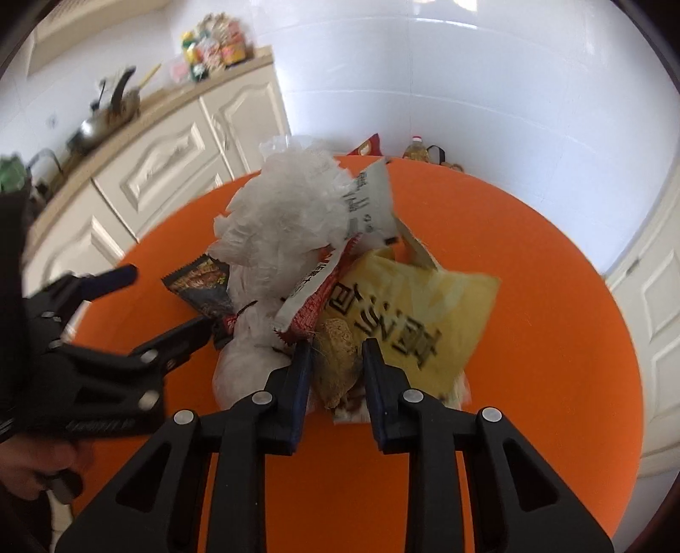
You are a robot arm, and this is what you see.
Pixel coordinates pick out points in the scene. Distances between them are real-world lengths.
The straight-line distance between the point at (214, 283) and the point at (355, 485) is 16 centimetres.
From the lens, the point at (301, 85) is about 84 centimetres away.
Taking depth into account, the point at (301, 85) and the point at (144, 137) are 66 centimetres apart.
Given the point at (214, 283) and the point at (144, 137), the farther one from the lens is the point at (144, 137).
The distance from the camera to the point at (419, 295) is 13 centimetres.
Between the point at (355, 485) and the point at (171, 88), the object deeper in the scene is the point at (171, 88).
Seen from the camera, the point at (509, 88) lies at a depth of 54 centimetres.
